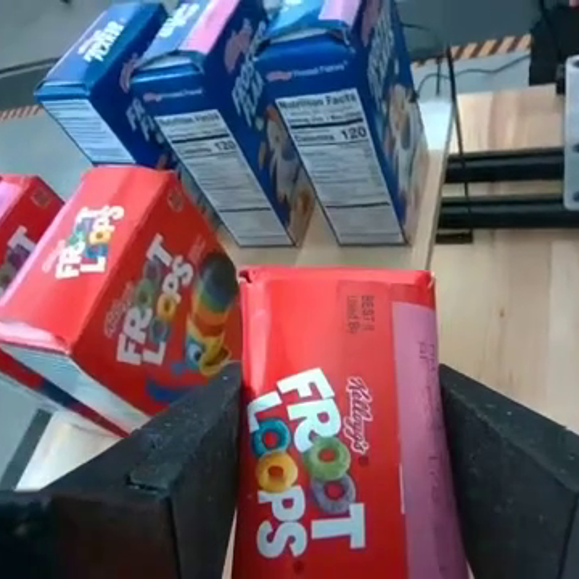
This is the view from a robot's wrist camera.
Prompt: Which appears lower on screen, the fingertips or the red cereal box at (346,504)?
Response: the red cereal box at (346,504)

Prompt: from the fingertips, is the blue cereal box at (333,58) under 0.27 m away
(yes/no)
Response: yes

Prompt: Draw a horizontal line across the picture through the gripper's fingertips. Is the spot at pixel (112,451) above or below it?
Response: below

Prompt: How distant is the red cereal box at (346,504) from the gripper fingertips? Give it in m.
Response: 0.029

